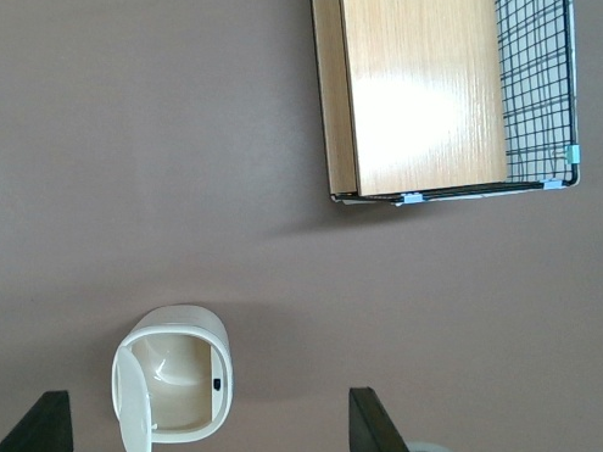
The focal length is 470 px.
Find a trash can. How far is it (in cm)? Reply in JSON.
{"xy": [179, 388], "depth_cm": 62.1}
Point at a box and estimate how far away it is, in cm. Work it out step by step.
Location: (420, 66)
Opposite edges: (317, 70), (575, 58)
Size in the image = √((575 - 317)² + (70 - 58)²) = 258 px
Physical size ≈ 29.9 cm
Depth = focal length × physical size / size in the image = 470 × 29.9 / 258 = 54.5 cm
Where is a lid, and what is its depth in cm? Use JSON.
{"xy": [130, 413], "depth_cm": 51.1}
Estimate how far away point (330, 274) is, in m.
0.654
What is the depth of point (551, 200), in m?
0.656
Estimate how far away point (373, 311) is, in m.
0.658
